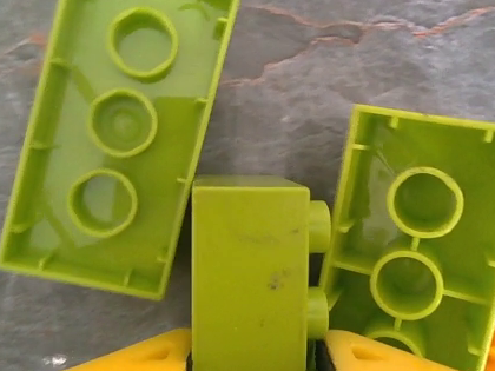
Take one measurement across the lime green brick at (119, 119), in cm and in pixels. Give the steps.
Actual size ≈ 3.1 cm
Endpoints: (35, 98), (202, 141)
Apparent size = √((202 − 35)² + (141 − 98)²) = 172 px
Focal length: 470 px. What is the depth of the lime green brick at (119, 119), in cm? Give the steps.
Distance from the camera = focal length × actual size ÷ apparent size = 470 × 3.1 ÷ 172 = 8.5 cm
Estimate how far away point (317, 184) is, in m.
0.109
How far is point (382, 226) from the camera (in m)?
0.094
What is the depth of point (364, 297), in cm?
9.6
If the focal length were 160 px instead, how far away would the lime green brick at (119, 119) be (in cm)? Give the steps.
Distance from the camera = focal length × actual size ÷ apparent size = 160 × 3.1 ÷ 172 = 2.9 cm
